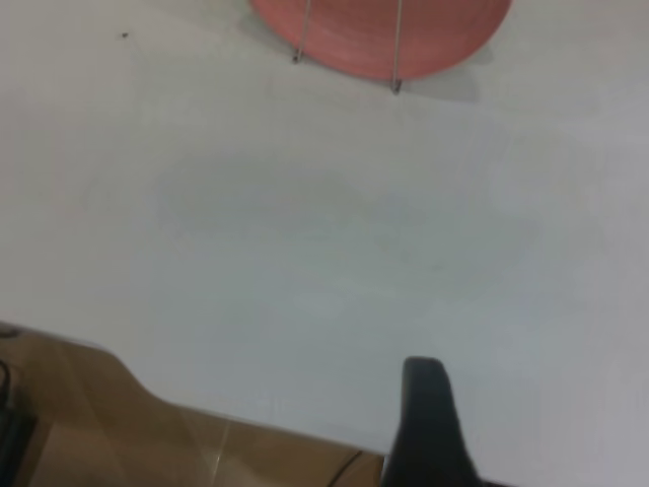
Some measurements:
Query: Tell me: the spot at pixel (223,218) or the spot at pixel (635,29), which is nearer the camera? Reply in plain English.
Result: The spot at pixel (223,218) is nearer the lens.
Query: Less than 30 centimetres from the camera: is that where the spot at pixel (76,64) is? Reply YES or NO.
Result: NO
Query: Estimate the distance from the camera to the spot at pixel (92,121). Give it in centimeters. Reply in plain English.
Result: 46.8 centimetres, roughly.
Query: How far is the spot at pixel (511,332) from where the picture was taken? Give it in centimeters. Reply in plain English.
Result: 42.7 centimetres.
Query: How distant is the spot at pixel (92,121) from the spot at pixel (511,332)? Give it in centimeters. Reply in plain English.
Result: roughly 34.2 centimetres
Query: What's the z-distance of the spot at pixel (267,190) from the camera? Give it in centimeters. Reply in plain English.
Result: 45.6 centimetres.
